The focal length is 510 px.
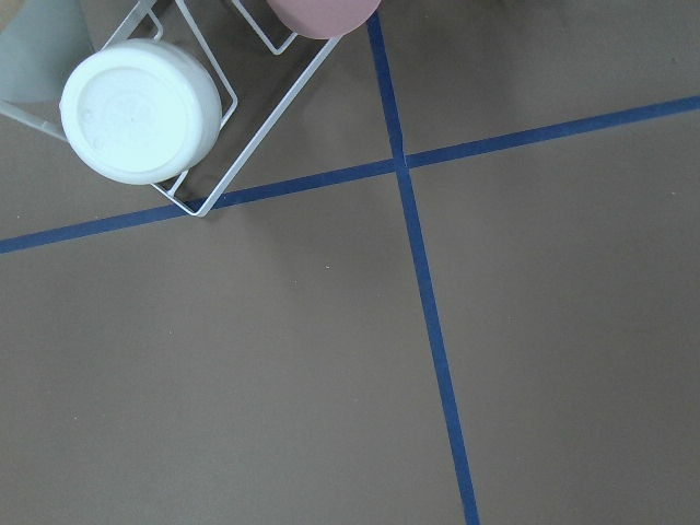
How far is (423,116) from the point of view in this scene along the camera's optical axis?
36.8cm

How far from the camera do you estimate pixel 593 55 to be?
362 millimetres

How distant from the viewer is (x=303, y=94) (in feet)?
1.221

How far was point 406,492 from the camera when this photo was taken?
37.3 cm

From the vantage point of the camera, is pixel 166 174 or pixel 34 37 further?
pixel 34 37

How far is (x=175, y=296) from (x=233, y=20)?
0.682ft

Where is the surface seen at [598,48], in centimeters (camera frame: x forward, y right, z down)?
(36.2, 17.7, -15.5)

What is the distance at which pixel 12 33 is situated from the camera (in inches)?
9.93

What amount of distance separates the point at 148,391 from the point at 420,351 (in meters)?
0.205

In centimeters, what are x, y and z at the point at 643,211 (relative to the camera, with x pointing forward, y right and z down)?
(36.2, 20.9, -3.9)

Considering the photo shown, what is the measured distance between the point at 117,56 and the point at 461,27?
0.250 meters

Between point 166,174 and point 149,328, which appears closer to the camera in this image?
point 166,174

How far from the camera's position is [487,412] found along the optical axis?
370mm

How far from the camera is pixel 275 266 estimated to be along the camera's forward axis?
1.231 ft

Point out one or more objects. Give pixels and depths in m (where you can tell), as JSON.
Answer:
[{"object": "wire rack", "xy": [196, 202]}, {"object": "upturned white cup", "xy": [140, 113], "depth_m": 0.218}]

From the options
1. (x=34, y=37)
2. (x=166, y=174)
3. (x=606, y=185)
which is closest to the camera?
(x=166, y=174)

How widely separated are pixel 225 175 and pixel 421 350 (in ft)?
0.627

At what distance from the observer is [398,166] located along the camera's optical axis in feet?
1.214
